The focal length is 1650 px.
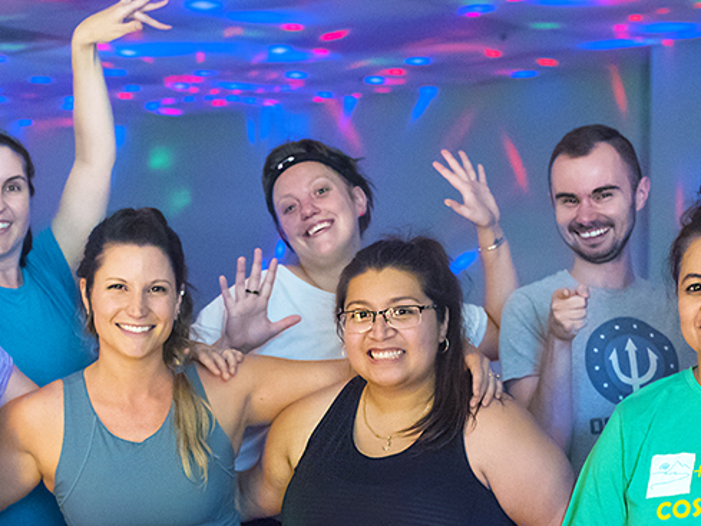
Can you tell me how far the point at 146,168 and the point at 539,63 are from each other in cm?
287

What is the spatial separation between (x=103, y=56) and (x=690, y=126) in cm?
263

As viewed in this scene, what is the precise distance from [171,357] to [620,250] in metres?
0.99

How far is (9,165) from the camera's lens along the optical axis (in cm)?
308

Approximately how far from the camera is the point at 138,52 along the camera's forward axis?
24.2 ft

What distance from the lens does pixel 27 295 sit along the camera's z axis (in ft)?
10.1

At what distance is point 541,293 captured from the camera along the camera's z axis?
10.7ft

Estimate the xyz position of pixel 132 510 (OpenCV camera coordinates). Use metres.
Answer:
(-0.34, 0.39, 2.56)

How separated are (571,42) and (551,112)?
0.90 metres

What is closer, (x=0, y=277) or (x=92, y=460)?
(x=92, y=460)

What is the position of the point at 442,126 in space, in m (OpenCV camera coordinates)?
(0.47, -0.70, 8.57)

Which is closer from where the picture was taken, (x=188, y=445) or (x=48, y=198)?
(x=188, y=445)

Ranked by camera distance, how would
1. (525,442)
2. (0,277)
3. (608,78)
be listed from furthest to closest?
(608,78) → (0,277) → (525,442)

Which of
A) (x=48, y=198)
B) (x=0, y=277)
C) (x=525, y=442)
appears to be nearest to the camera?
(x=525, y=442)

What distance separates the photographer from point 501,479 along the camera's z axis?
248cm

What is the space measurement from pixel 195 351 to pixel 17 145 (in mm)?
696

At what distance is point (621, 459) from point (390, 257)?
48 cm

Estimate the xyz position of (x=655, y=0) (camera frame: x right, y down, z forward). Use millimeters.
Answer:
(1161, -1001, 6439)

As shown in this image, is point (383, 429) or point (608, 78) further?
point (608, 78)

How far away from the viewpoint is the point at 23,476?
2.66m

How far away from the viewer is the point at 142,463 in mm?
2566

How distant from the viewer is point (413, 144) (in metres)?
8.67

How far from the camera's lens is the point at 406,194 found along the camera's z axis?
874 centimetres
